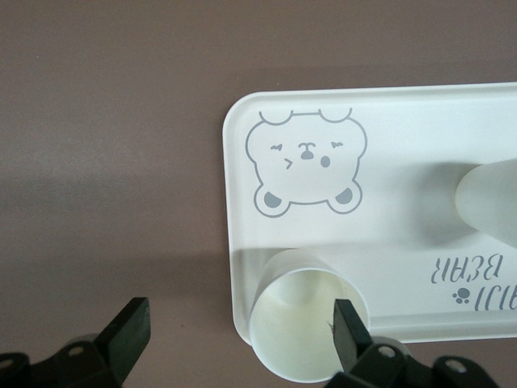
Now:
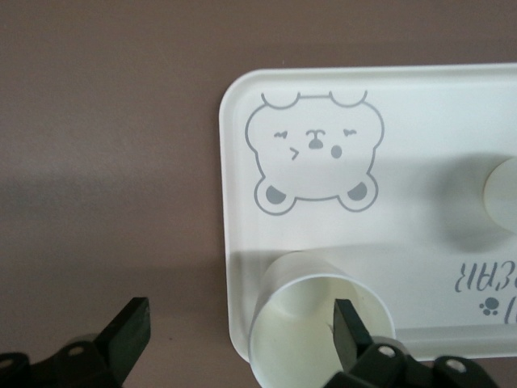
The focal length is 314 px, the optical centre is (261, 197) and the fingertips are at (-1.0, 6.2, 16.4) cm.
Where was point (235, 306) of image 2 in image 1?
[238, 297]
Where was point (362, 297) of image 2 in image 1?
[345, 287]
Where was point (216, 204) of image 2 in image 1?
[221, 208]
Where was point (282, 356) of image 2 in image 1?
[278, 338]
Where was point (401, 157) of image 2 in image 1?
[383, 165]
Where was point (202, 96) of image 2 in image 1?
[207, 115]
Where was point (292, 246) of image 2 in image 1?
[287, 244]
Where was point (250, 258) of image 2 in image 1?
[250, 254]
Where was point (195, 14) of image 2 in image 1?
[201, 43]
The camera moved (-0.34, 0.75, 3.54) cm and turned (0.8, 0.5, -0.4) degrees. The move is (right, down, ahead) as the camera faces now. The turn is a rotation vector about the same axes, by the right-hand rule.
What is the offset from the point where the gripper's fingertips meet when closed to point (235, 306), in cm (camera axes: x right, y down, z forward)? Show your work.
In image 1: (238, 297)
Lens distortion: small
With the camera's turn undone = (238, 297) rotated by (-0.8, -0.5, 0.4) degrees = (234, 302)
Parallax in y = 302 − 306 = -4 px, too small to triangulate
Depth ≈ 23.9 cm
Right of the camera = (x − centre x) × depth / focal length = (235 − 261) × 23.9 / 314 = -2.0 cm
Down from the camera = (y − centre y) × depth / focal length = (306 − 197) × 23.9 / 314 = 8.3 cm
Offset = (right, down, depth) − fingertips = (-2.0, 8.3, 23.9) − (-1.0, 6.2, 16.4) = (-1.0, 2.1, 7.5) cm
Between the fingers? no
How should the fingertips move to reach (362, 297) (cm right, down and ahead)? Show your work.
In image 1: (345, 287)
Lens distortion: small
With the camera's turn undone = (345, 287) rotated by (-0.8, -0.5, 0.4) degrees = (342, 292)
Parallax in x = 342 − 362 = -20 px
Pixels from centre = 342 − 261 = 81 px
Depth = (focal length × move right − pixels from centre × move ahead) / parallax = (314 × (-0.34) − 81 × 3.54) / (-20) = (-106.76 − 286.74) / (-20) = -393.5 / (-20) = 19.7 cm
Right of the camera = (x − centre x) × depth / focal length = (362 − 261) × 19.7 / 314 = 6.3 cm
Down from the camera = (y − centre y) × depth / focal length = (297 − 197) × 19.7 / 314 = 6.3 cm
Offset = (right, down, depth) − fingertips = (6.3, 6.3, 19.7) − (-1.0, 6.2, 16.4) = (7.3, 0.1, 3.3) cm
Between the fingers? no
